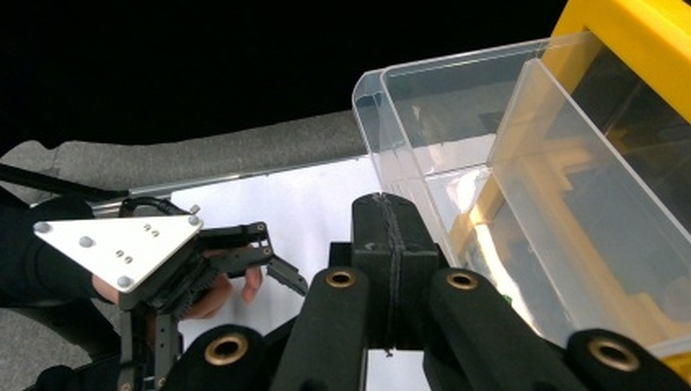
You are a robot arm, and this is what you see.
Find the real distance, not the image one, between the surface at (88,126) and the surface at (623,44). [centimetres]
135 cm
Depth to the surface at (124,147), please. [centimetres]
127 cm
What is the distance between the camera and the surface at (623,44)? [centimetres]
13 cm
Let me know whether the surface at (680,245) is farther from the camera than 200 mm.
No
